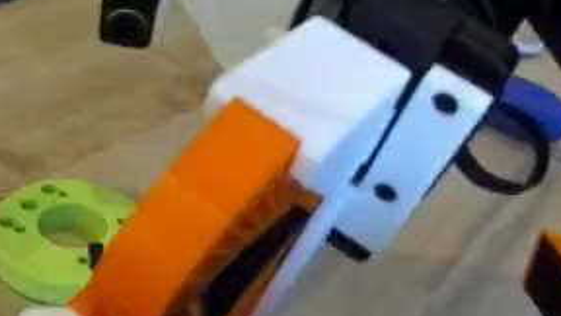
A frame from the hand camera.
Prompt: Find the distance between point x=363, y=6 and the camera.
Response: 206 millimeters.

Prompt: Tell me if point x=524, y=217 is nearer to the camera than 700 millimeters.
Response: yes

Prompt: Checking: how far is point x=96, y=229 from point x=137, y=67?
Response: 227 millimeters

Prompt: In three-dimensional space, how far apart are point x=300, y=158 and point x=363, y=6?
Response: Around 67 millimeters.

Prompt: How far into the scene is point x=300, y=158, counting from the camera?
Response: 157 millimeters or so.

Prompt: Distance from camera: which is greater, point x=96, y=229 or point x=137, y=67?
Response: It's point x=137, y=67.

Prompt: What's the range from the camera to point x=141, y=155?
Response: Around 487 millimeters.

